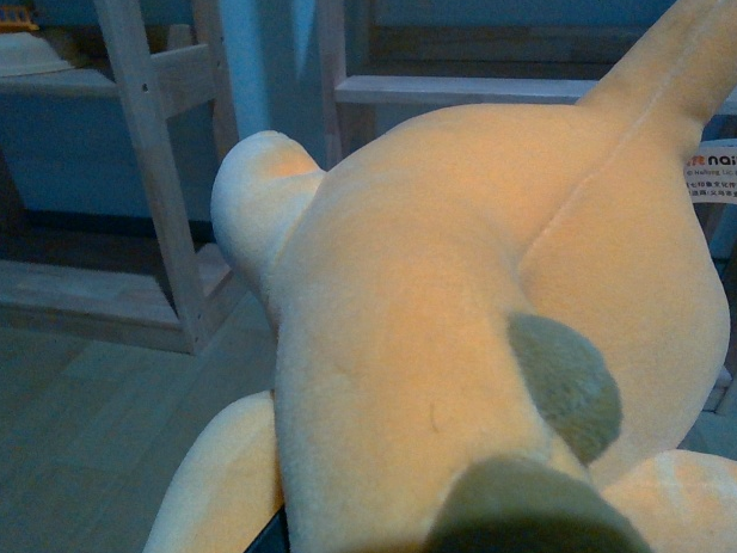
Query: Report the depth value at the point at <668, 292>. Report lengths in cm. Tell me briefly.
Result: The point at <668, 292> appears at a camera distance of 12.3 centimetres.
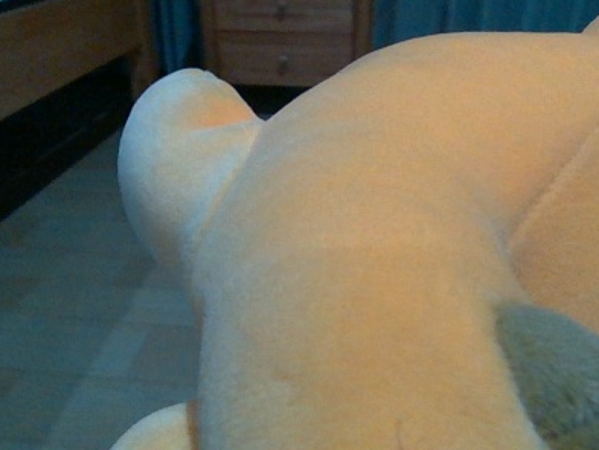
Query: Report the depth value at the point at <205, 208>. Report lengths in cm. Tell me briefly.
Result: The point at <205, 208> appears at a camera distance of 11.5 centimetres.
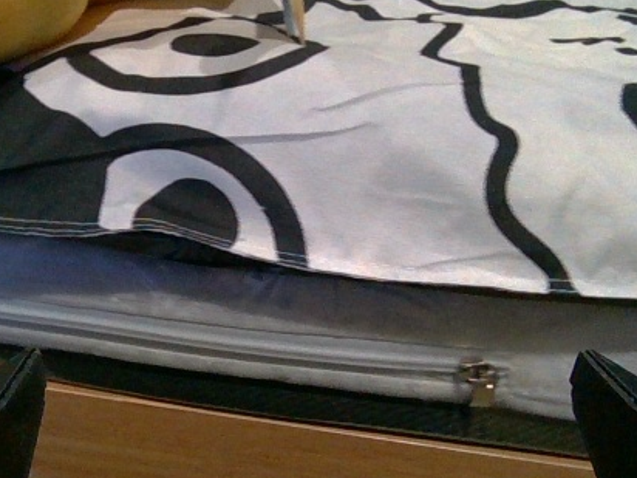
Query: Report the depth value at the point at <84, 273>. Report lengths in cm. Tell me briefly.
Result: The point at <84, 273> appears at a camera distance of 21.9 centimetres.
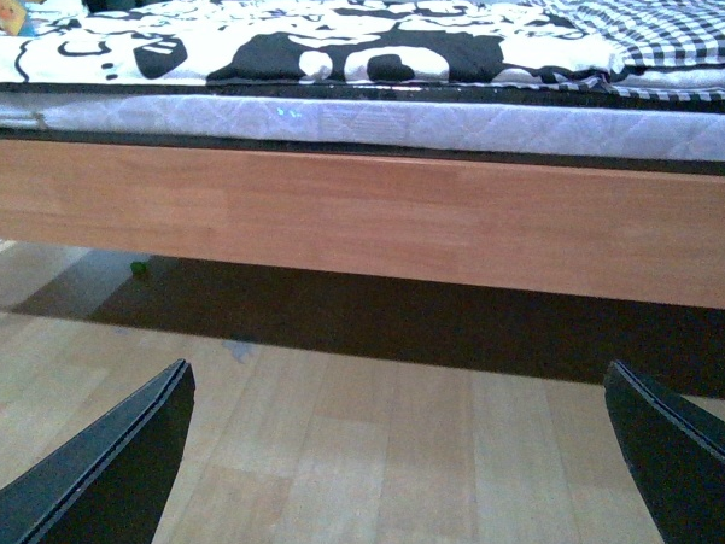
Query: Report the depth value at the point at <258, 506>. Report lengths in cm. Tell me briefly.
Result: The point at <258, 506> appears at a camera distance of 64.3 centimetres.
